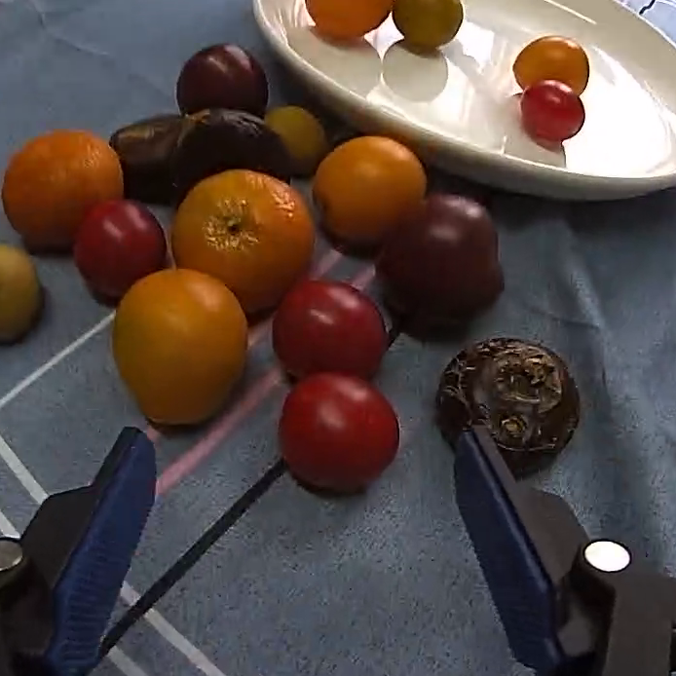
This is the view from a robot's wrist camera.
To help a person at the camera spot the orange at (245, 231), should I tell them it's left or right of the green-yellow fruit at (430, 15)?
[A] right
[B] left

[B]

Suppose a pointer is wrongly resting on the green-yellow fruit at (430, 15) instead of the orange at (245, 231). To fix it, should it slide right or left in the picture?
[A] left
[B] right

[A]

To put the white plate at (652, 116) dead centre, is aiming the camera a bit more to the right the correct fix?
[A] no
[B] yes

[B]

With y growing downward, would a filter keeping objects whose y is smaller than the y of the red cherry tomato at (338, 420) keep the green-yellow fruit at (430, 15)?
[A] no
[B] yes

[B]

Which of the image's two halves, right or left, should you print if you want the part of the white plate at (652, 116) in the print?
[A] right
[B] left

[A]

